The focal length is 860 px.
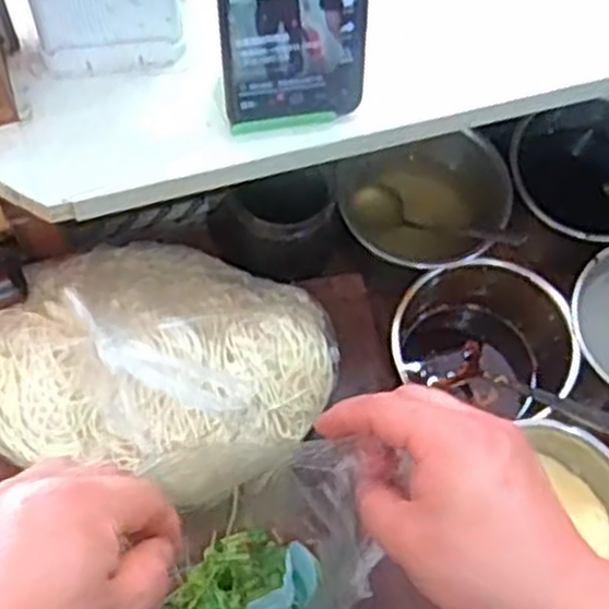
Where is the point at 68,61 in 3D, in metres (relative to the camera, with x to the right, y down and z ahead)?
(-0.134, -0.134, 0.499)

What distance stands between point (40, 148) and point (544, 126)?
39.9 cm

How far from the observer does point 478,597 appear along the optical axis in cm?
36.1

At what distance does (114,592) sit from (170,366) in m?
0.237

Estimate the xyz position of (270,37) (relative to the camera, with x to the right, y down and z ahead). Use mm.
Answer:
(-19, -134, 461)

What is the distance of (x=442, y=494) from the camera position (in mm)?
373

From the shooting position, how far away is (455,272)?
64.4 centimetres

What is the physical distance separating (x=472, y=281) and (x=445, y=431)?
28.0 centimetres

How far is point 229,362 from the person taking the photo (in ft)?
1.836

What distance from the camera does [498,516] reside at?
36.3cm

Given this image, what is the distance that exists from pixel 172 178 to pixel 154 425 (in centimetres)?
15.7

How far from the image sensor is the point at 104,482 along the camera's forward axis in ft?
1.114

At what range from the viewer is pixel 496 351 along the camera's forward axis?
0.752 metres

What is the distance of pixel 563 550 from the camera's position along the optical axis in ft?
1.181

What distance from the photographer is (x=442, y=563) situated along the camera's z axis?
1.202 ft

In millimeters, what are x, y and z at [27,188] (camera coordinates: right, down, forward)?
(-152, -62, 476)

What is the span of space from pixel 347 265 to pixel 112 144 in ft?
0.910

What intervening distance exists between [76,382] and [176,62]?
205 millimetres
